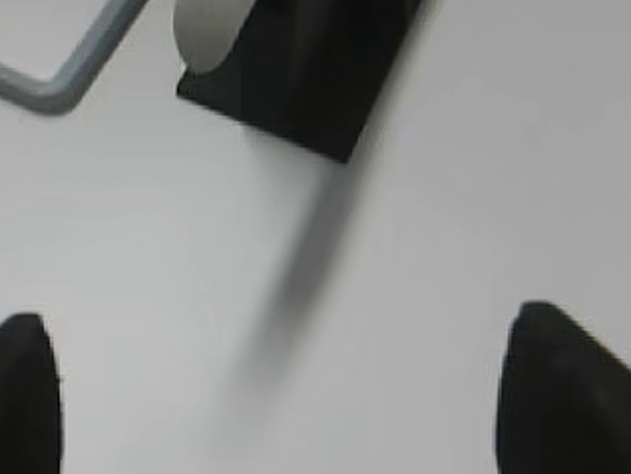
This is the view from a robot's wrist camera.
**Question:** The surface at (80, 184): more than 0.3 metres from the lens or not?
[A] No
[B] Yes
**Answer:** B

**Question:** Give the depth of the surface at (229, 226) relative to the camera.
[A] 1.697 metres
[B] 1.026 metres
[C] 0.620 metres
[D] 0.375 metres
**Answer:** D

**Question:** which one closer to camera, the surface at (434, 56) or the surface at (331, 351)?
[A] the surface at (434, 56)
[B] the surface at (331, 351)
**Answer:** B

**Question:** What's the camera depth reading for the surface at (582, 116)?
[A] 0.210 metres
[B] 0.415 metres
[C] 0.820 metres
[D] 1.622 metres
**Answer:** B

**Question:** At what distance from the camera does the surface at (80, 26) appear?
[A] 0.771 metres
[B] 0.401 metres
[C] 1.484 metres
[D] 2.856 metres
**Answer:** B

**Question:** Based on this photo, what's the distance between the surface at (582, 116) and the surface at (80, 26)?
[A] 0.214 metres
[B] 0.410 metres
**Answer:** A

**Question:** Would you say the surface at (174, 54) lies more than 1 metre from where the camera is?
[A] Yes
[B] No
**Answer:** B

